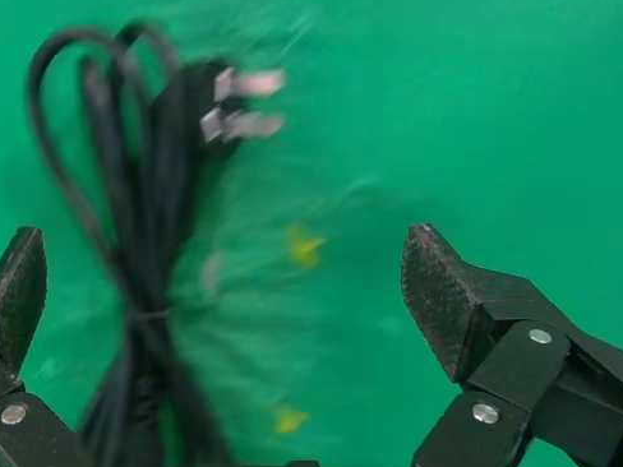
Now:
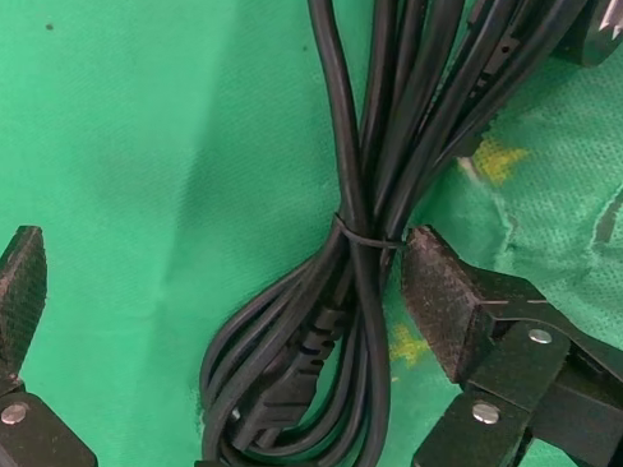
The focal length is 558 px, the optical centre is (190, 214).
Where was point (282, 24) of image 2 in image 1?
out of view
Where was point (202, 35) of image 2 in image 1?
out of view
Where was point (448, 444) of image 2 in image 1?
on the gripper
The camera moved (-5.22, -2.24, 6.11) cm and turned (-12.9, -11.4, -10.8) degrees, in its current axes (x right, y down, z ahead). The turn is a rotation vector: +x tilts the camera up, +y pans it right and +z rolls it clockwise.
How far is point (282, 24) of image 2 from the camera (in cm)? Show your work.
Match in image 1: out of view, so can't triangulate
Depth: about 15.8 cm
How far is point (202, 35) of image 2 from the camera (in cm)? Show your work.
Match in image 1: out of view, so can't triangulate
Depth: about 16.9 cm
